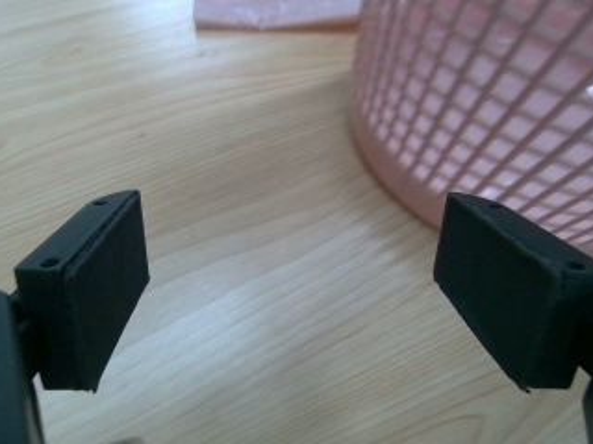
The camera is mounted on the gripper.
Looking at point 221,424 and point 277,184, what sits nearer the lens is point 221,424.
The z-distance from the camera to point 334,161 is 23.5 cm.
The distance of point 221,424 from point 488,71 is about 16.4 cm.
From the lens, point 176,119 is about 23.8 cm away.
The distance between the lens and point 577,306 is 7.4 cm.
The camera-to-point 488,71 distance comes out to 13.5 cm.
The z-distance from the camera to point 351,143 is 24.3 cm.
